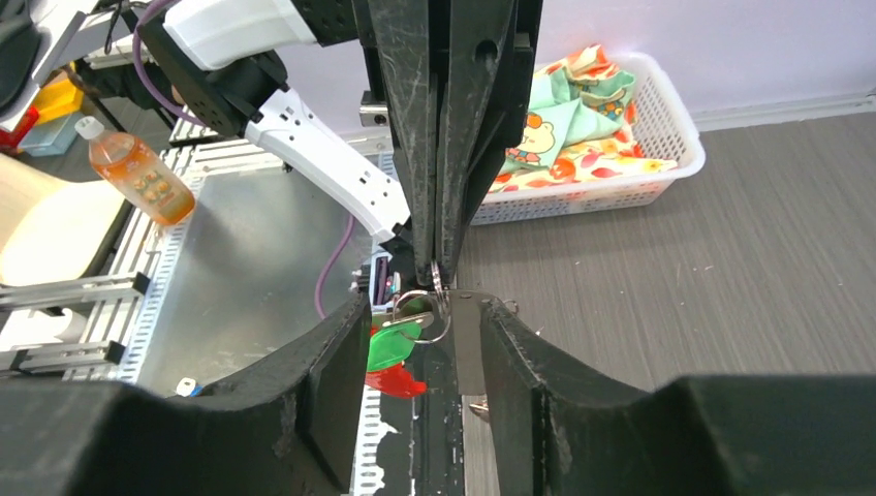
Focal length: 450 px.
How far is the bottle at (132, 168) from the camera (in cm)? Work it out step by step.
Actual span ≈ 7.5 cm
Endpoints: (116, 187), (150, 149)
Span in the image = sqrt((150 - 116)^2 + (187 - 149)^2) = 51 px
Depth = focal length * actual span / span in the image = 450 * 7.5 / 51 = 66.2 cm
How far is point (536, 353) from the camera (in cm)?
9.5
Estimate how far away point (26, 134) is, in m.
2.315
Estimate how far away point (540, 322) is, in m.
0.580
